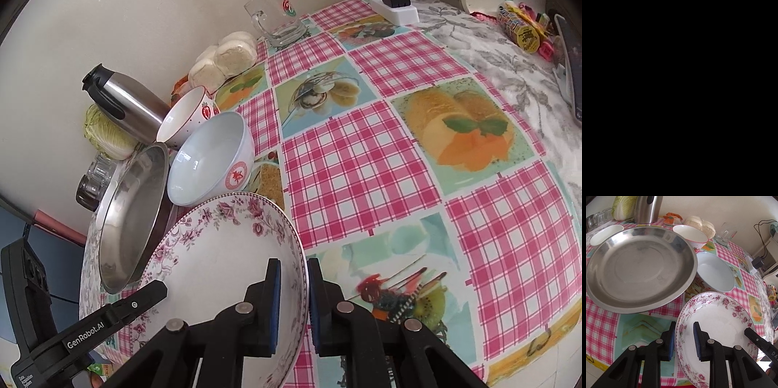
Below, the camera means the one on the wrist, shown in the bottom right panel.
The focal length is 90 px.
* **the big steel plate located at column 641, row 269 depth from viewpoint:** 0.166 metres.
* **farther target (the pale blue bowl located at column 715, row 274, the red-rimmed white bowl located at column 690, row 234):** The red-rimmed white bowl.
* **range to pixel column 738, row 266:** 0.345 metres.
* **measured distance pixel column 716, row 300 to pixel column 758, row 300:** 0.296 metres.
* **pixel column 758, row 278 distance from viewpoint:** 0.395 metres.
* **Distance (the red-rimmed white bowl located at column 690, row 234, the pale blue bowl located at column 715, row 274):** 0.176 metres.
* **camera-nearest of pixel column 619, row 239 and pixel column 750, row 309:** Pixel column 619, row 239.
